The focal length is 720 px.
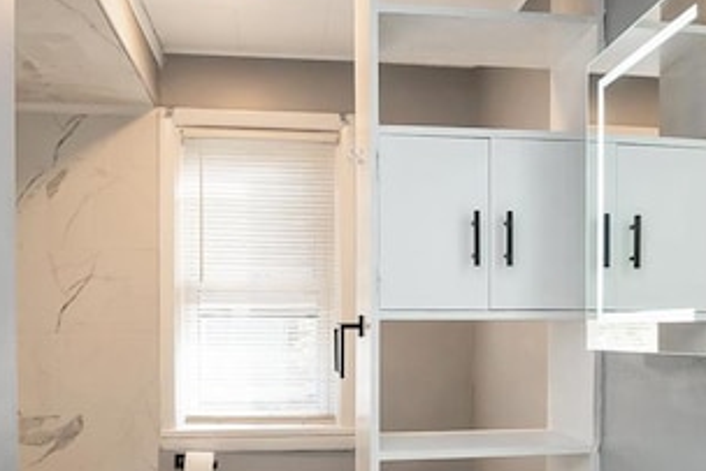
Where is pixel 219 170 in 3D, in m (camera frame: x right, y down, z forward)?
(-0.59, -0.27, 3.28)

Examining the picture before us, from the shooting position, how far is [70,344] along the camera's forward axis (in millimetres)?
3028

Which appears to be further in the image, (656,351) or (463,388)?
(463,388)

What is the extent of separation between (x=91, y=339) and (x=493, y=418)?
172 centimetres

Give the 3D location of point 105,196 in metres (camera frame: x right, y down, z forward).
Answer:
(-1.03, -0.15, 3.10)

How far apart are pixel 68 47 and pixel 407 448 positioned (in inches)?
68.2

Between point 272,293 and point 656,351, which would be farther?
point 272,293

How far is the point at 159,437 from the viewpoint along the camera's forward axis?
3.02m

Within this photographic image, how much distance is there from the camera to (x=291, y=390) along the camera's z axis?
3.21 m

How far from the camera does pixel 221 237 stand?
326cm

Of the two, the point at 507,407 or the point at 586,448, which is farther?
the point at 507,407

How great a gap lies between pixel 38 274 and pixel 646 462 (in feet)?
8.12

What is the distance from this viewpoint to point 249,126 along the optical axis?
3250 millimetres

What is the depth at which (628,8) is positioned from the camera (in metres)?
1.85

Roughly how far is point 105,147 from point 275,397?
1291 mm

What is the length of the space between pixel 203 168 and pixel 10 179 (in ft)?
6.22

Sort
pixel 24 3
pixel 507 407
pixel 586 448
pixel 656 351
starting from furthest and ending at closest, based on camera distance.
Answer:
1. pixel 507 407
2. pixel 24 3
3. pixel 586 448
4. pixel 656 351

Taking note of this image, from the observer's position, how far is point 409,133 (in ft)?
6.07

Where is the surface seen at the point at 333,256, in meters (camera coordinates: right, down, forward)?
(-0.09, 0.11, 3.28)

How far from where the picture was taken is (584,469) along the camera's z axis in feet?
6.16

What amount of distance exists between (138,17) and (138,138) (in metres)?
0.55

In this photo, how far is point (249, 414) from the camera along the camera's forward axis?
3182 mm

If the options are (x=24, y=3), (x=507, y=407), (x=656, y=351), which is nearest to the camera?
(x=656, y=351)
